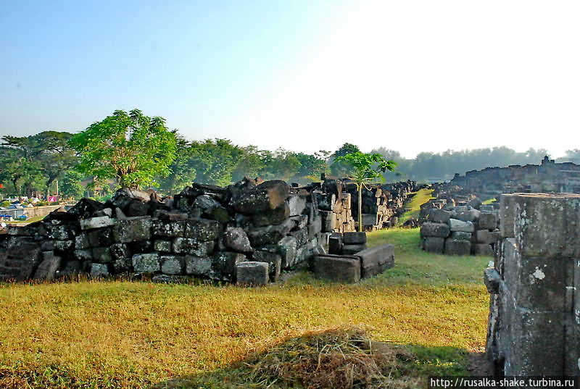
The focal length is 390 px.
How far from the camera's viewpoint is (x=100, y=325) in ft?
17.0

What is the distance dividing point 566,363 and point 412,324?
264 cm

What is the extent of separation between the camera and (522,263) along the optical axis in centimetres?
298

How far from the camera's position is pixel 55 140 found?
193 feet

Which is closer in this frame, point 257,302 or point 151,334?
point 151,334

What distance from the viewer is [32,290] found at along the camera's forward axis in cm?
697

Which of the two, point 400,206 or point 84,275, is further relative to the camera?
point 400,206

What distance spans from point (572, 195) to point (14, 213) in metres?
42.8

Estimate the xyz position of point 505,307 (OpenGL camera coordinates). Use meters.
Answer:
(1.93, -1.01, -3.50)

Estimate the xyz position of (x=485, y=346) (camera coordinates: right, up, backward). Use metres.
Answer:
(2.25, -1.76, -4.51)

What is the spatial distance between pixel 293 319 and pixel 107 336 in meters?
2.39

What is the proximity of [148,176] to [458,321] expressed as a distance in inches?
1165

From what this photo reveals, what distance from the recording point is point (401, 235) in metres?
14.6

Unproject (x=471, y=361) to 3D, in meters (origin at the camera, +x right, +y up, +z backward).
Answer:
(1.90, -1.76, -4.10)

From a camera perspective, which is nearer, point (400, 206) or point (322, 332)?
point (322, 332)

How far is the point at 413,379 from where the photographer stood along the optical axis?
3689 mm

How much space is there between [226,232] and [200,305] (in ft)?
8.51

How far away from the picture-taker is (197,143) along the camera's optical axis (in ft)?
222

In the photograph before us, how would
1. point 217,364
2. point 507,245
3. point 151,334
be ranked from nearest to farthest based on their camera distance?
point 507,245, point 217,364, point 151,334

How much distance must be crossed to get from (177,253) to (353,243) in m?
5.16

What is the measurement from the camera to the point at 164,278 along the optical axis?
835 cm

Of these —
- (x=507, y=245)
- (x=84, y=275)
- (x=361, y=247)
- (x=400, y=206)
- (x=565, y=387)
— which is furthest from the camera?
(x=400, y=206)

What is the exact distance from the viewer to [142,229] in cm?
859
